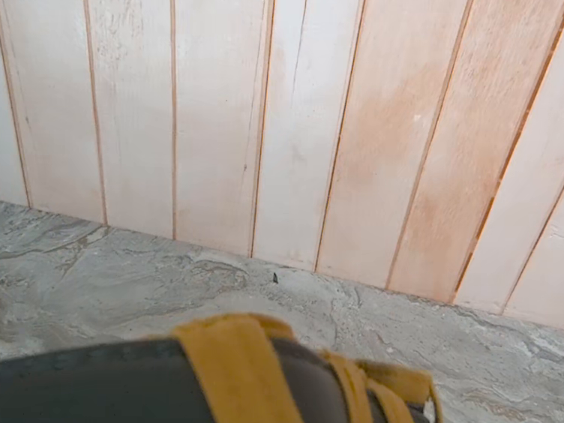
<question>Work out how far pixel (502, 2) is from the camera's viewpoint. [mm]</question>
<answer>338 mm.</answer>
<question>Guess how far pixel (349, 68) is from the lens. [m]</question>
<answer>0.390 m.</answer>
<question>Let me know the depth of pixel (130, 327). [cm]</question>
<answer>41.6 cm.</answer>
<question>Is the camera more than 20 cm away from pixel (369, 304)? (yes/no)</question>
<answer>Yes.</answer>
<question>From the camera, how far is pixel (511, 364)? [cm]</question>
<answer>41.1 cm.</answer>
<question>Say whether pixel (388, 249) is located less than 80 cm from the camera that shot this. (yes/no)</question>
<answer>Yes.</answer>
